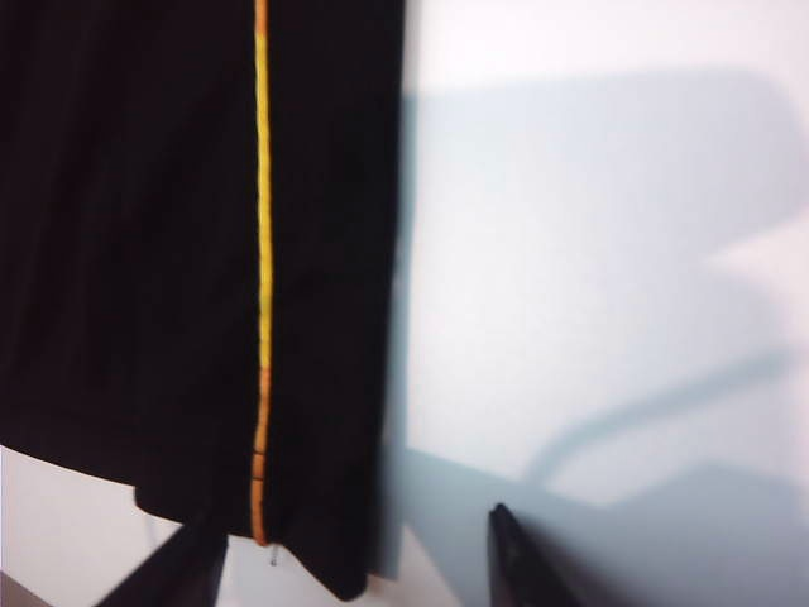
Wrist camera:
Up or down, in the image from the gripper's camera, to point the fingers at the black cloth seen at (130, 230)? up
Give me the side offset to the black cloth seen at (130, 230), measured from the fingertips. left: 2.9 in
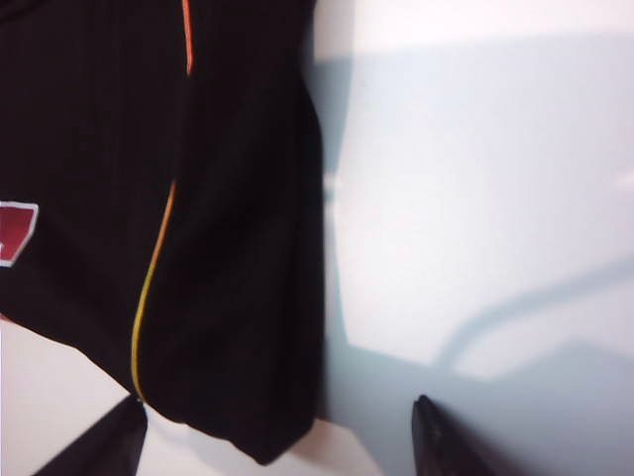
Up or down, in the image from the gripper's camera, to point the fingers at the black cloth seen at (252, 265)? up
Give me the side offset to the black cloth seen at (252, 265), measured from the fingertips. left: 0.4 in
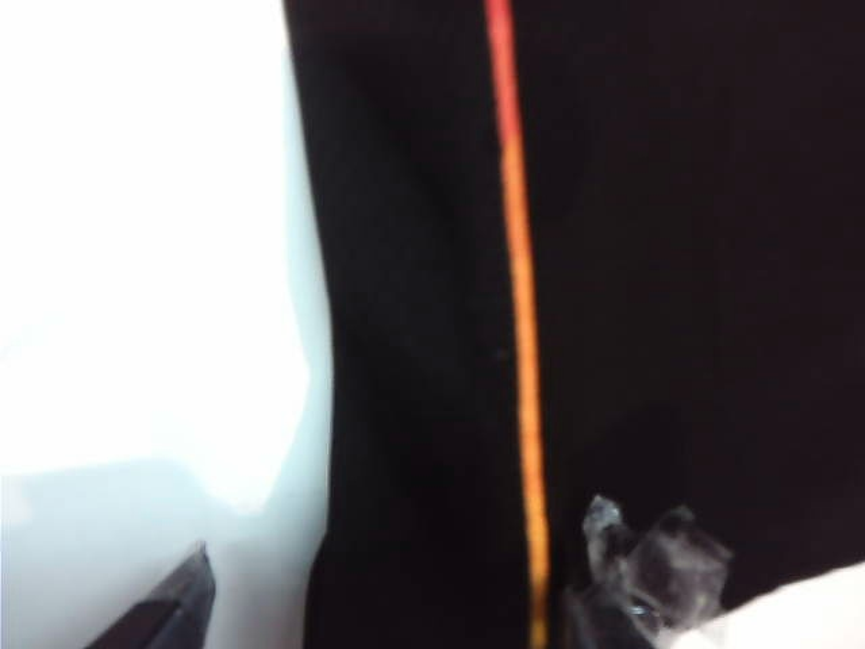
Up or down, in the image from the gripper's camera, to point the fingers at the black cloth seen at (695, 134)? up
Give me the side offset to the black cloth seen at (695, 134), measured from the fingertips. right: 2.6 in
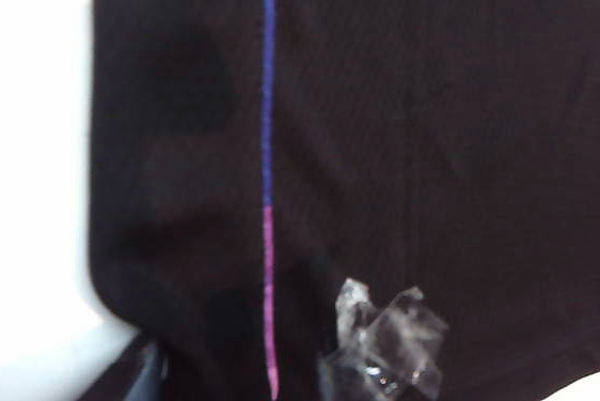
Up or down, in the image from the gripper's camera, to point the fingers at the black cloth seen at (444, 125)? up
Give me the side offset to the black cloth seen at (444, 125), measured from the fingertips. right: 2.3 in
